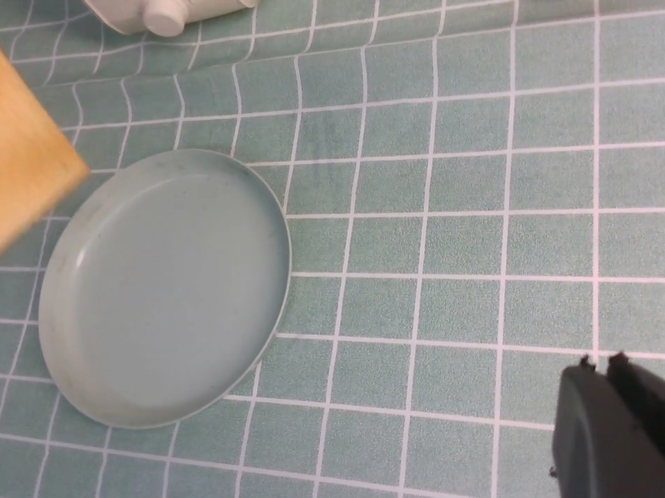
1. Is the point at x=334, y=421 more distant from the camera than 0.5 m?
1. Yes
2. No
2
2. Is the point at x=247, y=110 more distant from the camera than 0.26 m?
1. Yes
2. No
1
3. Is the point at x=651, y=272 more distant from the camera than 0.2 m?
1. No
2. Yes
2
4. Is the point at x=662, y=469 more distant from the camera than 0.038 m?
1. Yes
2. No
1
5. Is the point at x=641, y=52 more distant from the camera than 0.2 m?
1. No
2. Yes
2
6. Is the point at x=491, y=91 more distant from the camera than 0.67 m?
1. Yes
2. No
2
